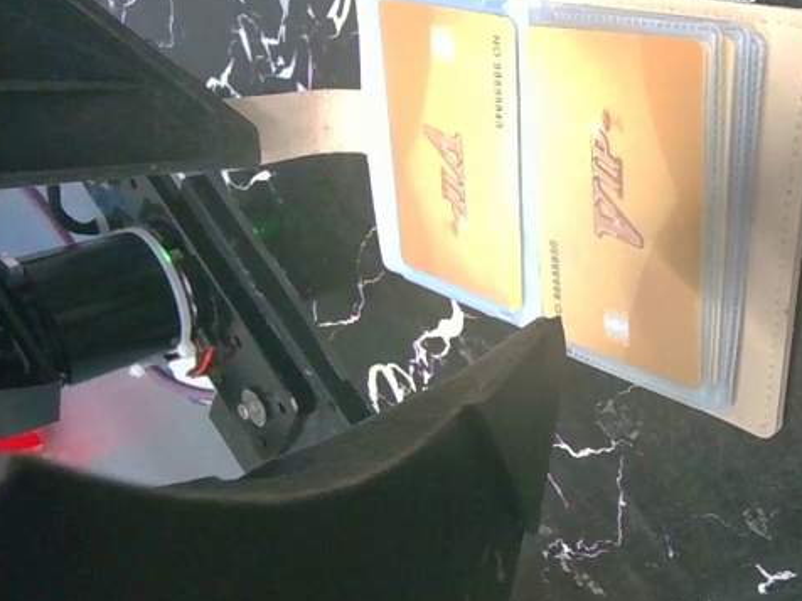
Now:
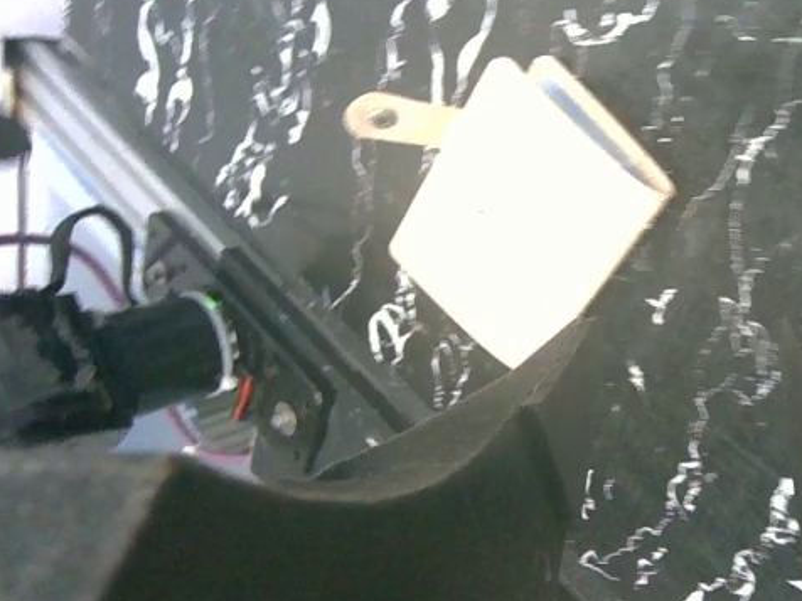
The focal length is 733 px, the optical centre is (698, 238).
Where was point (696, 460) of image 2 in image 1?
out of view
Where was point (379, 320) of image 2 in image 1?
[380, 371]
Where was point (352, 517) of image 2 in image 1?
on the gripper
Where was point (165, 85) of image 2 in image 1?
out of view
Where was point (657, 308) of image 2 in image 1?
[765, 578]
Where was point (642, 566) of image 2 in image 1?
out of view
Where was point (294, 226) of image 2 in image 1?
[279, 211]
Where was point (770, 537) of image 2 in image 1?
out of view
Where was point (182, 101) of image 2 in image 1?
out of view
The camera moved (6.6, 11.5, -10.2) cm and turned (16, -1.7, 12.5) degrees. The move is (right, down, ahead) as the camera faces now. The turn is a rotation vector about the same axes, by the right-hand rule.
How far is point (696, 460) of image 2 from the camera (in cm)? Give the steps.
In image 1: out of view, so can't triangulate
Depth by eye ≈ 27.6 cm
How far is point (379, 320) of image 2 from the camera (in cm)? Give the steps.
In image 1: (380, 371)
Lens distortion: small
With the camera's turn undone = (380, 371) rotated by (-16, 1.7, -12.5) degrees = (435, 669)
Shift in y = 669 - 320 = 349 px
Pixels from centre = 669 - 238 = 431 px
Depth = (focal length * move down - pixels from centre * move ahead) / shift = (733 * 11.5 - 431 * (-10.2)) / 349 = (8429.5 - (-4396.2)) / 349 = 12825.7 / 349 = 36.7 cm
